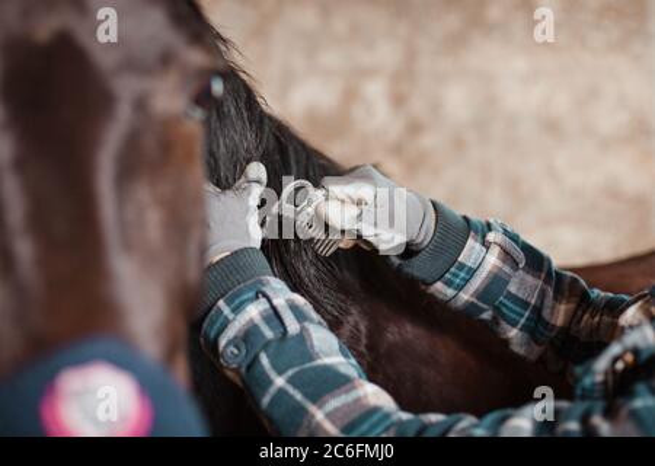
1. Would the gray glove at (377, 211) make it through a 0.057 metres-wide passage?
no
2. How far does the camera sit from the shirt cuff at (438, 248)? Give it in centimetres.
168.3
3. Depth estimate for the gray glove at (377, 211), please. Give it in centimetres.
162.7
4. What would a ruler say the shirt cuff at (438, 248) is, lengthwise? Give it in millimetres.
105
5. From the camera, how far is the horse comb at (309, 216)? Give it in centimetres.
161.7
